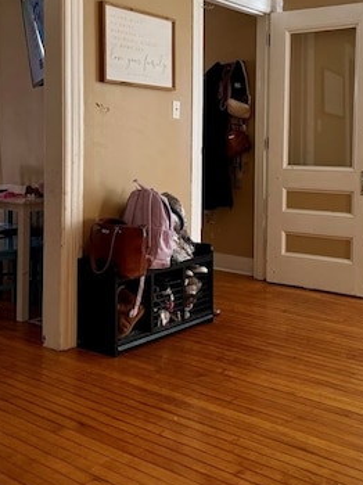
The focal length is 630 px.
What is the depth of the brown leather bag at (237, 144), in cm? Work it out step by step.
Endpoints: (238, 128), (238, 156)
Physical span ≈ 23.3 cm
Span in pixels = 156 − 128 = 28 px
Depth = focal length × physical span ÷ span in pixels = 630 × 23.3 ÷ 28 = 524.2 cm
